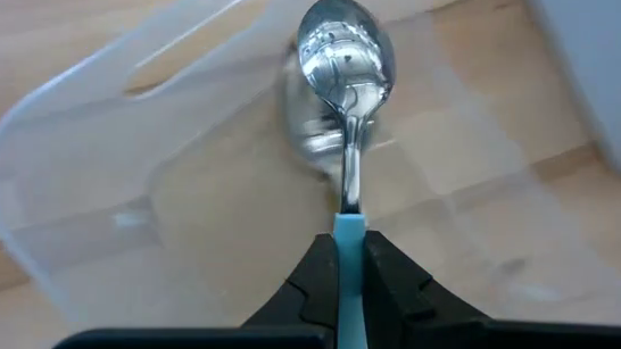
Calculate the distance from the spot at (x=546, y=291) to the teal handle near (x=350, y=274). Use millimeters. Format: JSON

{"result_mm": 158}

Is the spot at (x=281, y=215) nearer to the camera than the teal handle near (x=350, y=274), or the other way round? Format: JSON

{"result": "teal handle near (x=350, y=274)"}

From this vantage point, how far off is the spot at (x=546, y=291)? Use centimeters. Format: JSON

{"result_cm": 19.4}

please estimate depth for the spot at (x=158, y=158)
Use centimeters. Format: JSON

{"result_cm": 16.9}

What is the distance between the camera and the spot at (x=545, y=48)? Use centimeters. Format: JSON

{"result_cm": 20.9}

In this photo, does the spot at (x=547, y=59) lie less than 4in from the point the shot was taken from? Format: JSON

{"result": false}

